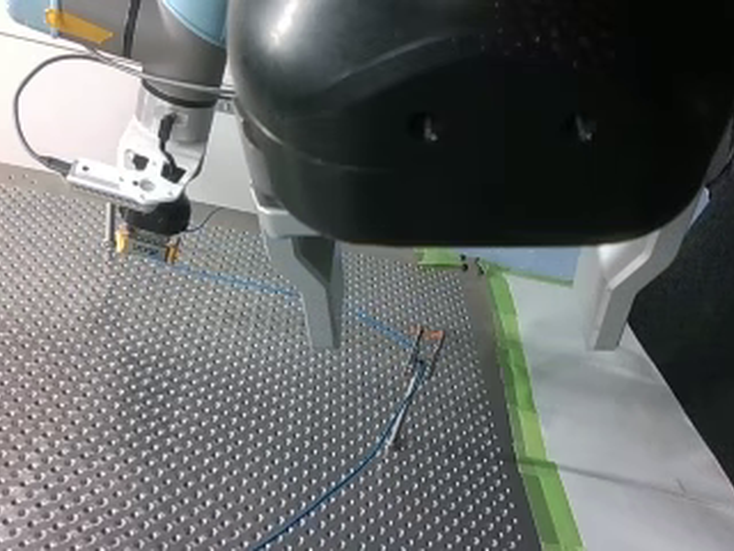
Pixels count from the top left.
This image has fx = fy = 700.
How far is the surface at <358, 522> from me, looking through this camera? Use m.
0.690 m
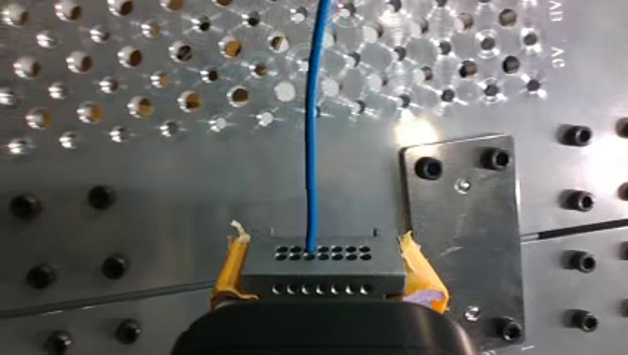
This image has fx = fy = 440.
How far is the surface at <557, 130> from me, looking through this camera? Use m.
0.205 m
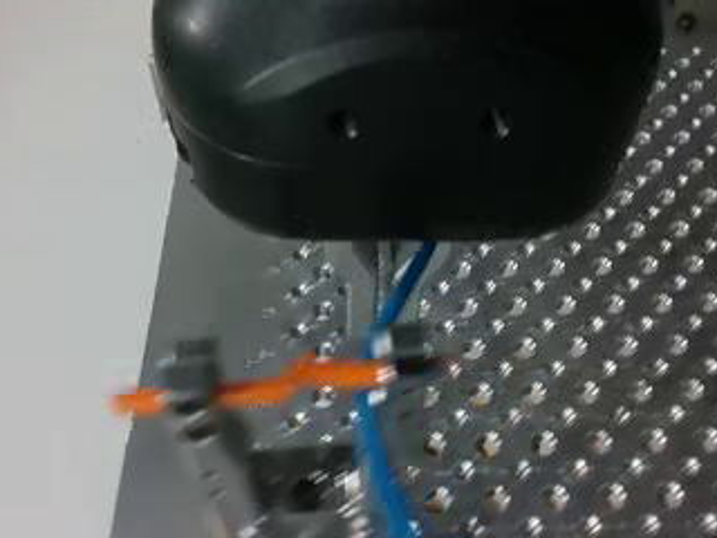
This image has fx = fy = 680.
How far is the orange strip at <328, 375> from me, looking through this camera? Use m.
0.084 m
